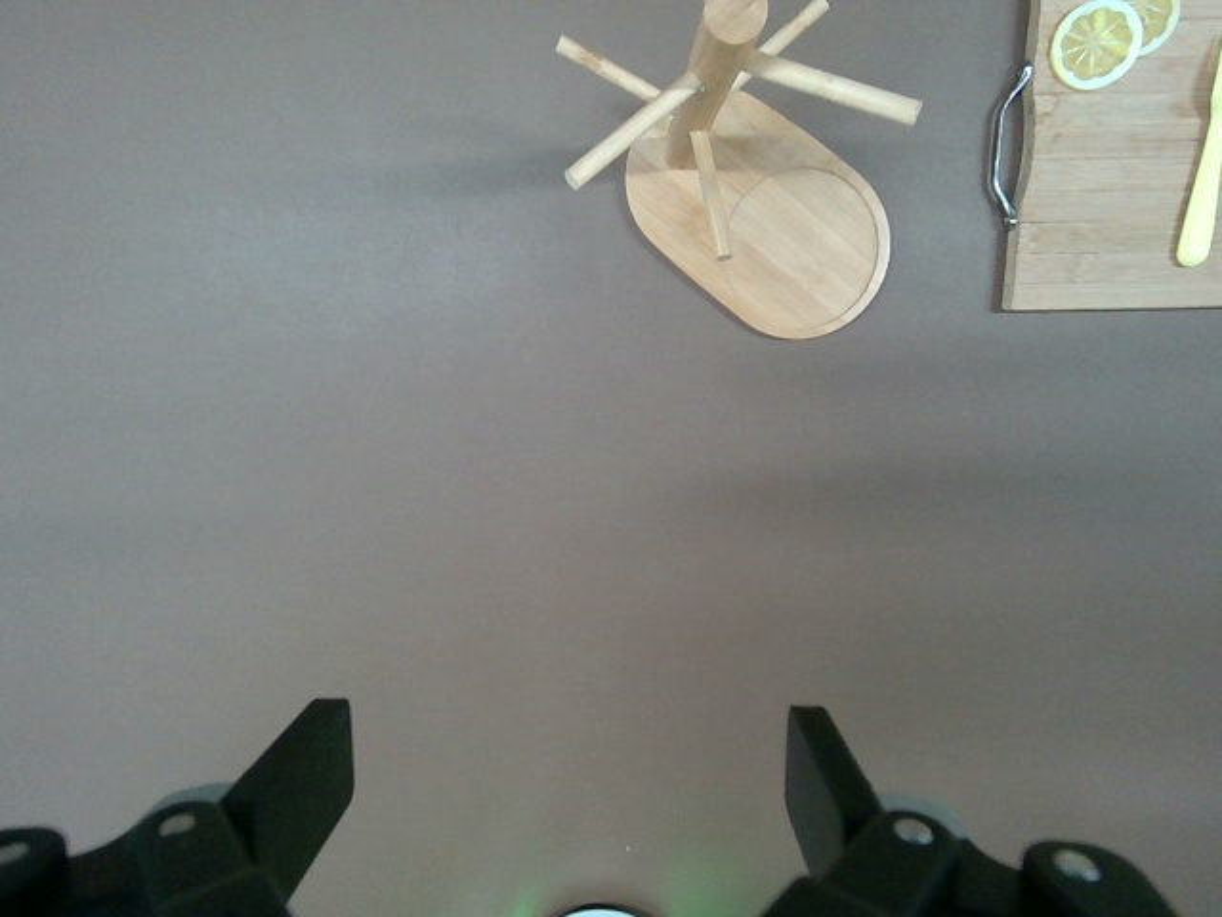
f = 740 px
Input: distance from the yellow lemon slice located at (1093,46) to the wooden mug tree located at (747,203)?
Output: about 26.3 cm
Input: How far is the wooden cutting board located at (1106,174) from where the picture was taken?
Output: about 54.6 cm
